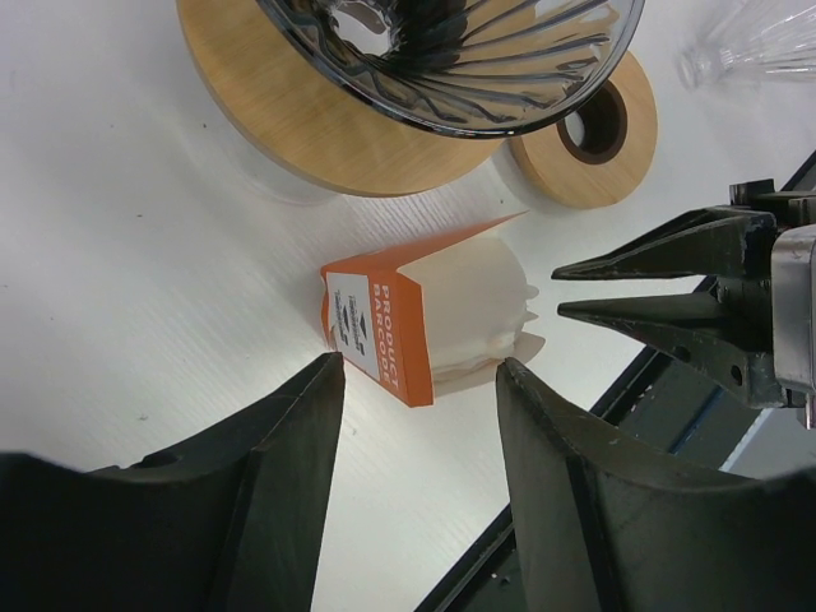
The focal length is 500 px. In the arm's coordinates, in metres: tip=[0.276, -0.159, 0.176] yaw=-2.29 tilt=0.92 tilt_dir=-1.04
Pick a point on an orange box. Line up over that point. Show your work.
Orange box: pixel (375, 302)
Spot straight below the gripper: (385, 359)
Gap right in the image ~ -0.002 m
Gap up in the image ~ 0.020 m
Image right, in the arm's axes = (cos(yaw), sin(yaw)) = (cos(-2.29), sin(-2.29)) = (-0.659, -0.752)
Image up, in the arm's axes = (-sin(yaw), cos(yaw)) = (0.752, -0.659)
Move = gap right * image right + gap up * image up = -0.002 * (-0.659, -0.752) + 0.020 * (0.752, -0.659) = (0.016, -0.012) m
Target = tip + move = (0.276, -0.159) + (0.016, -0.012) = (0.292, -0.171) m
Distance to move = sqrt(0.016**2 + (-0.012)**2) = 0.02000 m
Lined up before moving (within 0.02 m)? 0.02000 >= 0.02, so no
